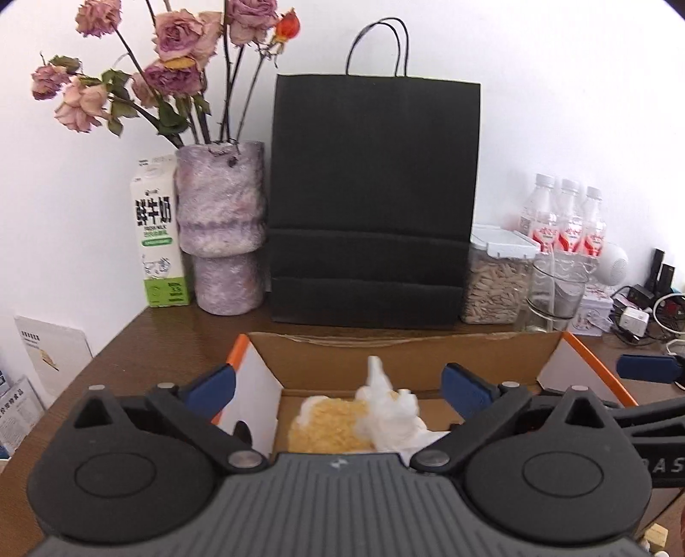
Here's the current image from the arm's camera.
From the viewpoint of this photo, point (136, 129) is 17 in away.
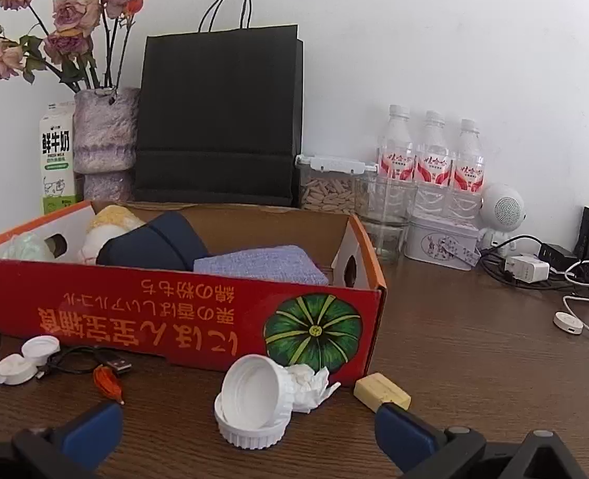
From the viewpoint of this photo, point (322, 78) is 25 in away.
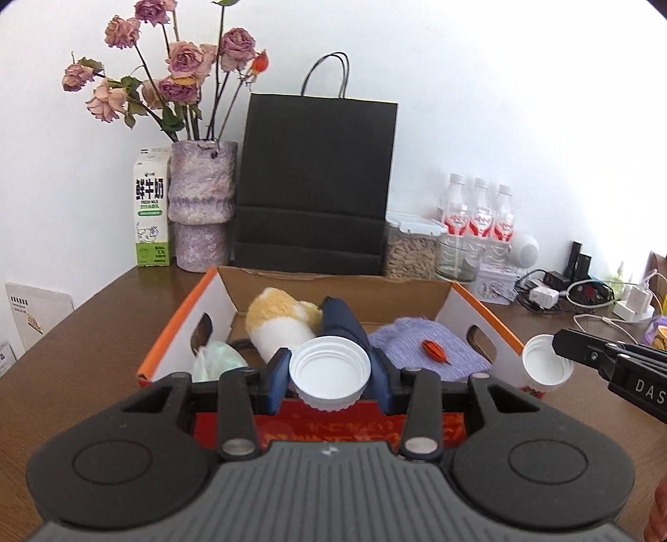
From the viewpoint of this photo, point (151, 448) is 2 in away.
